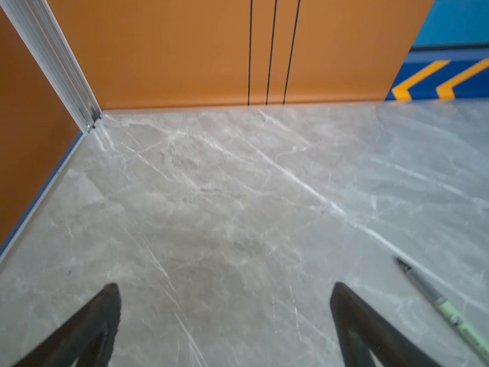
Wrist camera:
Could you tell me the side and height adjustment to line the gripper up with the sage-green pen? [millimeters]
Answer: 204 millimetres right and 107 millimetres down, then it's aligned.
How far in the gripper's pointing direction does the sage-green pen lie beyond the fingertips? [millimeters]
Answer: Something like 34 millimetres.
